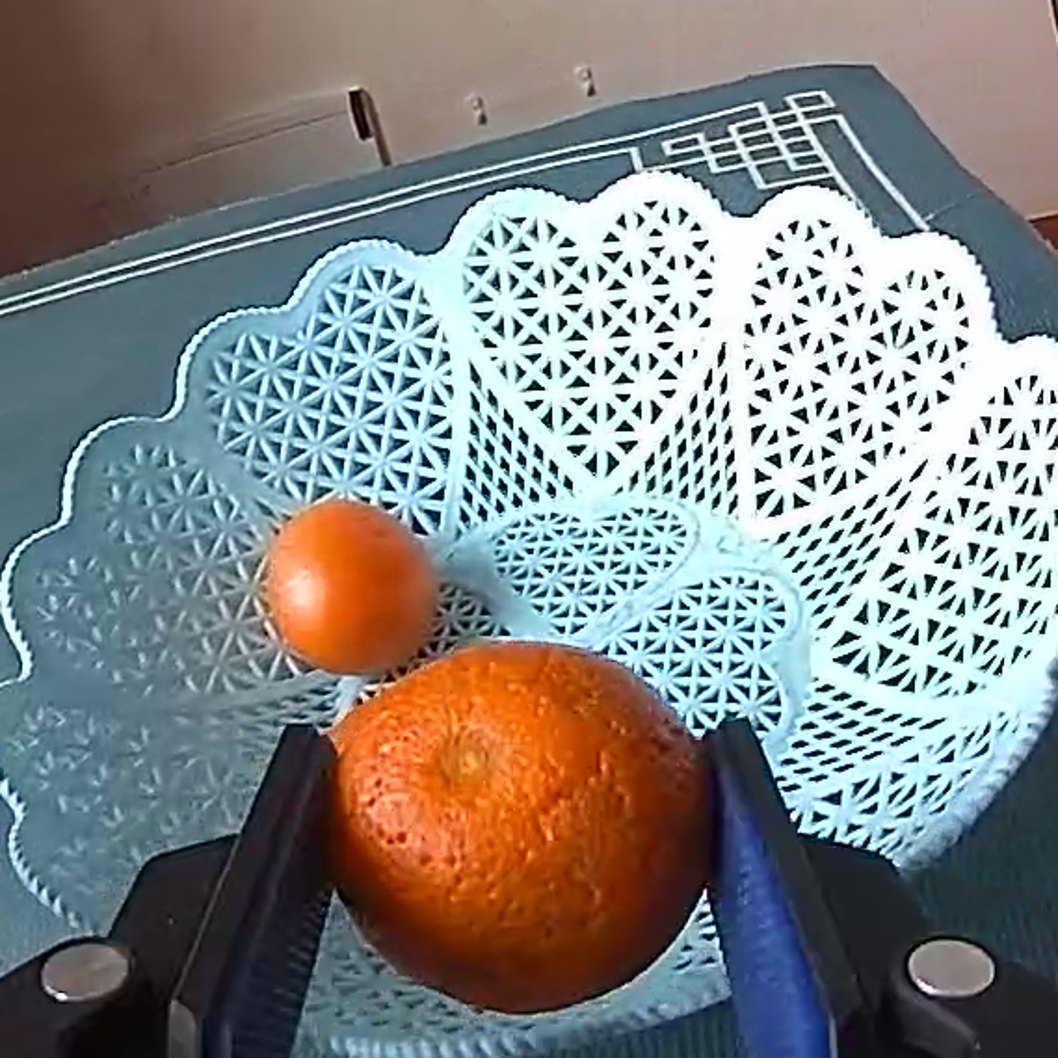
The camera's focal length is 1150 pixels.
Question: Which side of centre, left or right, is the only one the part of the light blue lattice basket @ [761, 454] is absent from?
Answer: left

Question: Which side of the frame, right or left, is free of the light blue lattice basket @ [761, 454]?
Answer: left

